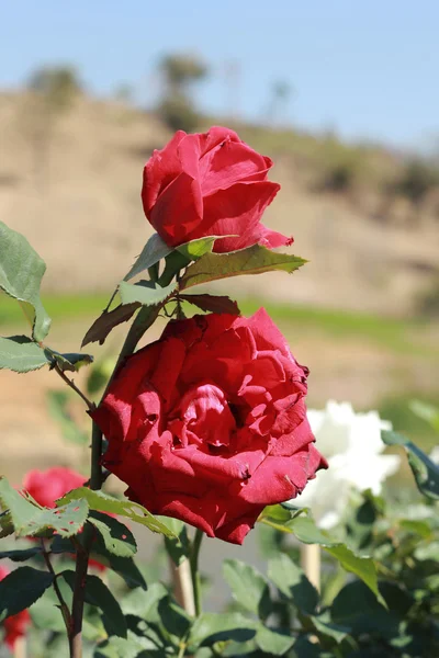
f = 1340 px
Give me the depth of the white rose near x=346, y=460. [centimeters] 91.1
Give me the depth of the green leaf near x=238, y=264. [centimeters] 61.1
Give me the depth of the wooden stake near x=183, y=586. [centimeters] 85.5
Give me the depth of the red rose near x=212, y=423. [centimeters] 61.8
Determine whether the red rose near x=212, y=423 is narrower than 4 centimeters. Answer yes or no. no
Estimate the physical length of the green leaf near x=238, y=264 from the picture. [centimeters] 5.5
